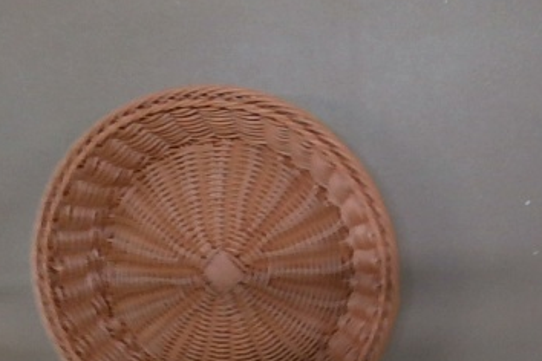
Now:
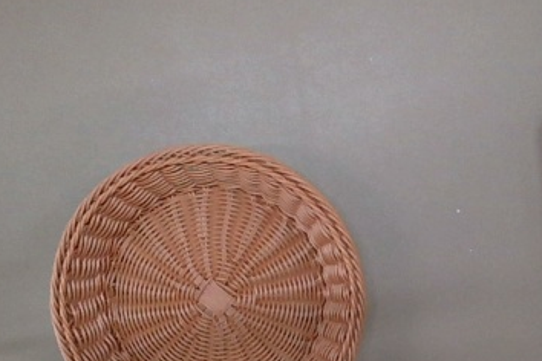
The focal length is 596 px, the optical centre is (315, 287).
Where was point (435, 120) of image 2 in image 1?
[515, 87]
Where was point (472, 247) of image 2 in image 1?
[538, 248]
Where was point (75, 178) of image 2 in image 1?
[79, 111]
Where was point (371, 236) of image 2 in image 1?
[416, 220]
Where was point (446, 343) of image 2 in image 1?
[489, 359]
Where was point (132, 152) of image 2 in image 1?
[146, 87]
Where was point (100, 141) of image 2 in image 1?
[111, 71]
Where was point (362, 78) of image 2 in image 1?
[430, 25]
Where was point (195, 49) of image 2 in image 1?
out of view
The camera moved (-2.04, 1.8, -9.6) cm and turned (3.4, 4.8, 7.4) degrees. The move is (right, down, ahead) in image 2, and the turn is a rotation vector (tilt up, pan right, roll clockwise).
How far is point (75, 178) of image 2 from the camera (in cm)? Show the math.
Same point in image 1: (79, 111)
Lens distortion: small
Corrected for the turn = (79, 111) rotated by (-3.4, -4.8, -7.4) degrees = (4, 178)
Shift in x = 4 - 75 = -71 px
Pixels from centre = 4 - 315 = -311 px
Depth = (focal length · move right - pixels from centre · move ahead) / shift = (596 · (-2.04) - (-311) · (-9.6)) / (-71) = (-1215.84 - 2985.6) / (-71) = -4201.44 / (-71) = 59.2 cm
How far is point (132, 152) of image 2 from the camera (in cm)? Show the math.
Same point in image 1: (146, 87)
Lens distortion: small
Corrected for the turn = (146, 87) rotated by (-3.4, -4.8, -7.4) degrees = (71, 147)
Shift in x = 71 - 132 = -61 px
Pixels from centre = 71 - 315 = -244 px
Depth = (focal length · move right - pixels from centre · move ahead) / shift = (596 · (-2.04) - (-244) · (-9.6)) / (-61) = (-1215.84 - 2342.4) / (-61) = -3558.24 / (-61) = 58.3 cm
